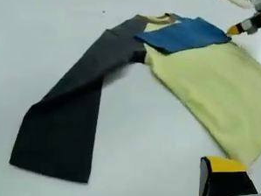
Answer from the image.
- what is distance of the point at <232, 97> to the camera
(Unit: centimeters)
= 30.5
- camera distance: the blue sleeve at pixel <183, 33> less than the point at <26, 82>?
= No
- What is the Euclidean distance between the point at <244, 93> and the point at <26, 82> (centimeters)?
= 39.7
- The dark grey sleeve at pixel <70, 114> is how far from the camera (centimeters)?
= 22.4
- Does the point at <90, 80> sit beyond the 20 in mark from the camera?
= No
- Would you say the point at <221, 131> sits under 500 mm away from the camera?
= Yes
